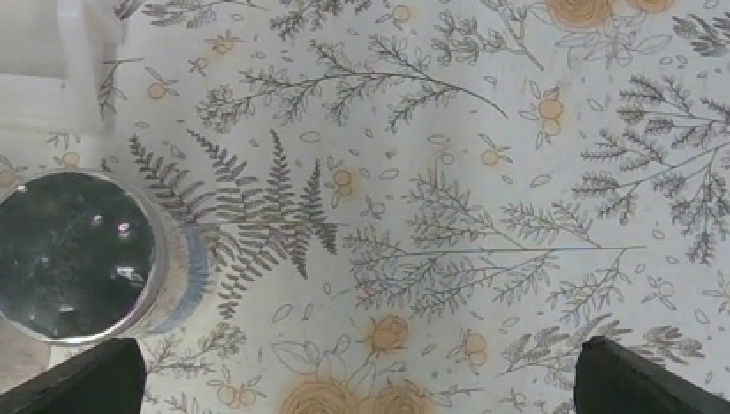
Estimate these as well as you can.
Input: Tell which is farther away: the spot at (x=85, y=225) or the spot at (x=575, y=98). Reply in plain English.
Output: Of the pair the spot at (x=85, y=225) and the spot at (x=575, y=98), the one farther out is the spot at (x=575, y=98).
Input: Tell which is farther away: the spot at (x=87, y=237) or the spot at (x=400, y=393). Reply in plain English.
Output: Of the pair the spot at (x=87, y=237) and the spot at (x=400, y=393), the one farther out is the spot at (x=400, y=393).
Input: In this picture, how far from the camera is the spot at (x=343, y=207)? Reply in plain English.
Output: Seen from the camera, the spot at (x=343, y=207) lies at a depth of 40.0 centimeters.
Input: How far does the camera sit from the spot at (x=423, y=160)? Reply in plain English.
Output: The spot at (x=423, y=160) has a depth from the camera of 40.6 centimeters.
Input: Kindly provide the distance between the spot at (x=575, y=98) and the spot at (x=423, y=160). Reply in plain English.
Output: A string stretched from the spot at (x=575, y=98) to the spot at (x=423, y=160) would measure 8.9 centimeters.
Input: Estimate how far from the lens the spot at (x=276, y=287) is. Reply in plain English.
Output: Seen from the camera, the spot at (x=276, y=287) lies at a depth of 39.2 centimeters.
